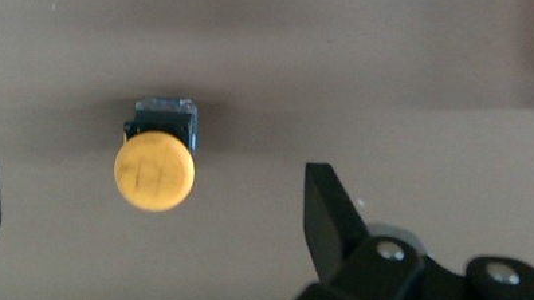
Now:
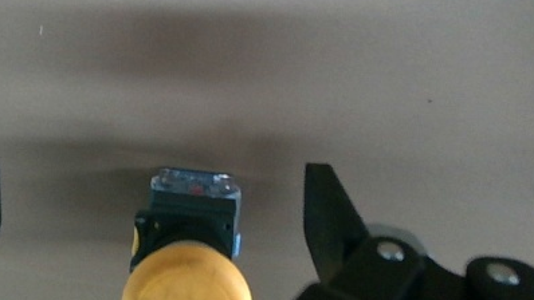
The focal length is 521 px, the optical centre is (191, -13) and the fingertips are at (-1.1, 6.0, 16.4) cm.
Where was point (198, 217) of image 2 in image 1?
[166, 123]
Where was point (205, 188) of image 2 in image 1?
[173, 108]
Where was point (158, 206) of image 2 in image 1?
[140, 118]
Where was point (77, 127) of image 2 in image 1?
[82, 73]
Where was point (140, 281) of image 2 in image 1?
[124, 155]
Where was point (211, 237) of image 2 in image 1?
[172, 131]
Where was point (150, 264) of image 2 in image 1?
[131, 143]
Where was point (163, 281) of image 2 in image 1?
[138, 153]
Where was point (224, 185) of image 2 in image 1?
[186, 106]
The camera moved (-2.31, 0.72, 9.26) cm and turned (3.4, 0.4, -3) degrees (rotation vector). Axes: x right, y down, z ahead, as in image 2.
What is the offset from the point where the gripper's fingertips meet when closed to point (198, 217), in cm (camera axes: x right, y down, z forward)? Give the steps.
Same point in image 1: (166, 123)
Lens distortion: small
Without the rotation = (166, 123) rotated by (-3.4, -0.4, 3) degrees = (154, 155)
Shift in y = 155 − 217 = -62 px
Pixels from centre = 155 − (-13) = 168 px
Depth = (focal length × move down − pixels from centre × move ahead) ÷ shift = (521 × 0.72 − 168 × 9.26) ÷ (-62) = (375.12 − 1555.68) ÷ (-62) = -1180.56 ÷ (-62) = 19.0 cm
Right of the camera = (x − centre x) × depth ÷ focal length = (198 − 191) × 19.0 ÷ 521 = 0.3 cm
Down from the camera = (y − centre y) × depth ÷ focal length = (217 − (-13)) × 19.0 ÷ 521 = 8.4 cm
Offset = (right, down, depth) − fingertips = (0.3, 8.4, 19.0) − (-1.1, 6.0, 16.4) = (1.4, 2.4, 2.6) cm
Between the fingers? no
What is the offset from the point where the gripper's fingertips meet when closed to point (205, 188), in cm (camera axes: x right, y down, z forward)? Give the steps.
Same point in image 1: (173, 108)
Lens distortion: small
Without the rotation = (173, 108) rotated by (-3.4, -0.4, 3) degrees = (162, 140)
Shift in y = 140 − 188 = -48 px
Pixels from centre = 140 − (-13) = 153 px
Depth = (focal length × move down − pixels from centre × move ahead) ÷ shift = (521 × 0.72 − 153 × 9.26) ÷ (-48) = (375.12 − 1416.78) ÷ (-48) = -1041.66 ÷ (-48) = 21.7 cm
Right of the camera = (x − centre x) × depth ÷ focal length = (205 − 191) × 21.7 ÷ 521 = 0.6 cm
Down from the camera = (y − centre y) × depth ÷ focal length = (188 − (-13)) × 21.7 ÷ 521 = 8.4 cm
Offset = (right, down, depth) − fingertips = (0.6, 8.4, 21.7) − (-1.1, 6.0, 16.4) = (1.7, 2.4, 5.3) cm
Between the fingers? no
